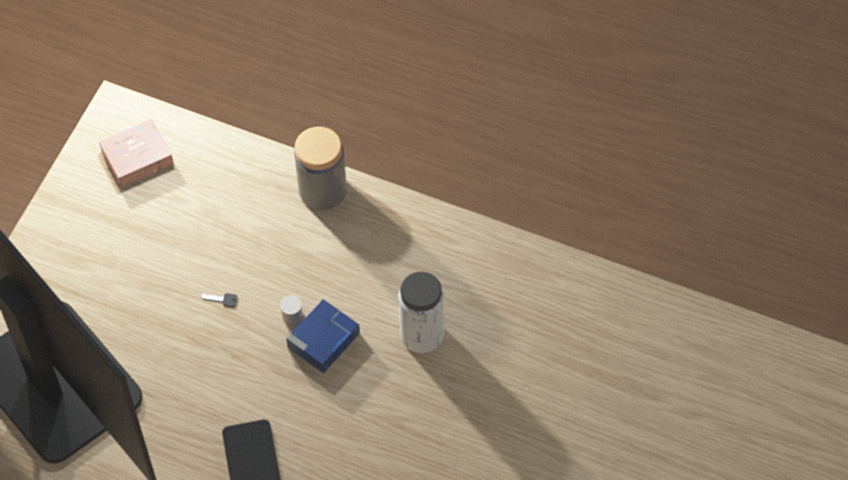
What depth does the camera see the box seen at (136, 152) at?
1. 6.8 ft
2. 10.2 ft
2
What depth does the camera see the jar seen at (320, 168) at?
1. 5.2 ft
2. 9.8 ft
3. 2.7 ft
2
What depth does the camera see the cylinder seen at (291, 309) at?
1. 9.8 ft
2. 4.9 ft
1
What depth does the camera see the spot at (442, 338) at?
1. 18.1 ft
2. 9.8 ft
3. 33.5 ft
2
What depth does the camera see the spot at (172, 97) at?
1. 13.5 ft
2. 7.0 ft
1
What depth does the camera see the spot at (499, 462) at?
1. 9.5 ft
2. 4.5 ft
1
